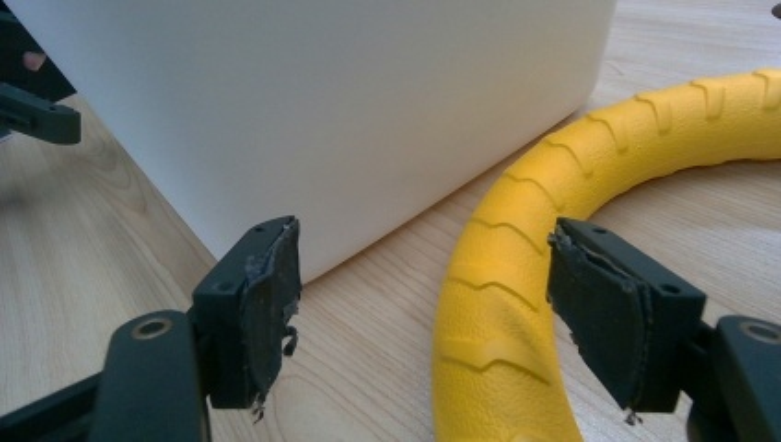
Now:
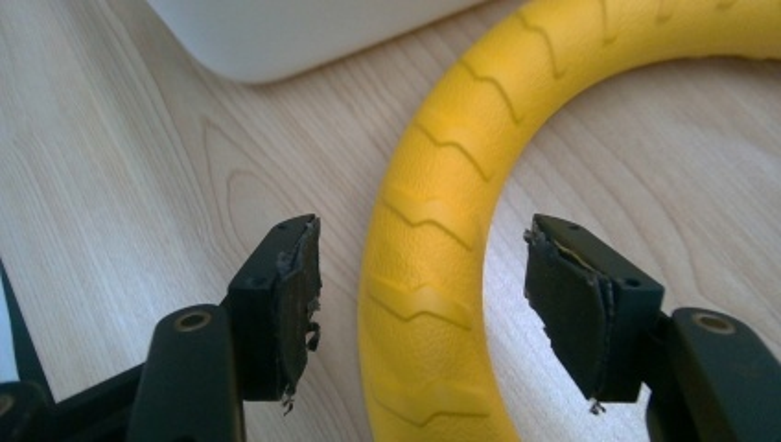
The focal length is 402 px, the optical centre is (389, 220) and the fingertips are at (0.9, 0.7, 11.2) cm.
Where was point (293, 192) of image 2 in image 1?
[341, 384]
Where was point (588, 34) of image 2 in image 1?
[604, 145]
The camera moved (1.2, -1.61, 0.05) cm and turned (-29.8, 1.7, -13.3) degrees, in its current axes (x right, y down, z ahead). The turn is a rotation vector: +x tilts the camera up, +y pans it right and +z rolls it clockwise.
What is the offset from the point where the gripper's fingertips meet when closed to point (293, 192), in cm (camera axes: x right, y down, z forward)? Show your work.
Same point in image 1: (341, 384)
Lens distortion: small
Without the rotation = (341, 384) rotated by (29.8, -1.7, 13.3) degrees = (321, 152)
Disparity in y = 152 − 192 = -40 px
Pixels from centre = 152 − 220 = -68 px
Depth = (focal length × move down − pixels from centre × move ahead) ÷ disparity = (402 × (-1.61) − (-68) × 0.05) ÷ (-40) = (-647.22 − (-3.4)) ÷ (-40) = -643.82 ÷ (-40) = 16.1 cm
Right of the camera = (x − centre x) × depth ÷ focal length = (293 − 389) × 16.1 ÷ 402 = -3.8 cm
Down from the camera = (y − centre y) × depth ÷ focal length = (192 − 220) × 16.1 ÷ 402 = -1.1 cm
Offset = (right, down, depth) − fingertips = (-3.8, -1.1, 16.1) − (0.9, 0.7, 11.2) = (-4.7, -1.8, 4.9) cm
If I closed now, would that point be between the fingertips? no
